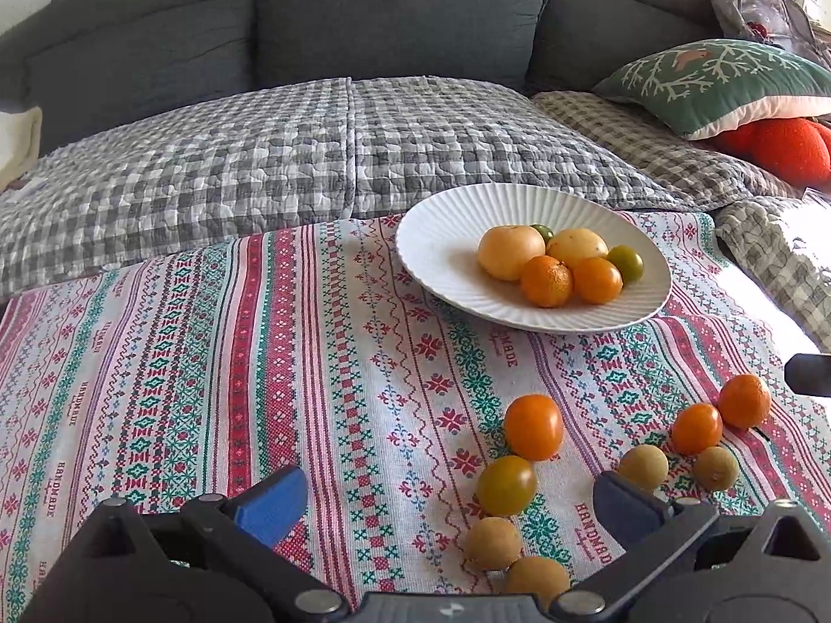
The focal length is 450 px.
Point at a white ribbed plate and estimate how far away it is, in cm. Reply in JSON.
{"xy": [452, 242], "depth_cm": 35.1}
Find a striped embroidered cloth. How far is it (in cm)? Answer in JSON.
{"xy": [225, 379], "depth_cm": 25.8}
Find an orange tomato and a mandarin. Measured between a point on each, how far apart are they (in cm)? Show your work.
Orange tomato: pixel (533, 427), depth ≈ 23.0 cm
Mandarin: pixel (744, 401), depth ≈ 24.3 cm
Offset across the image ≈ 14.7 cm
Depth offset = 24.3 − 23.0 = 1.3 cm
Total distance = √(offset across the image² + depth offset²) = √(14.7² + 1.3²) = 14.8 cm
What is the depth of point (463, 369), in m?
0.28
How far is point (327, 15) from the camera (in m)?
0.63
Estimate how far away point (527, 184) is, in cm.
42.1
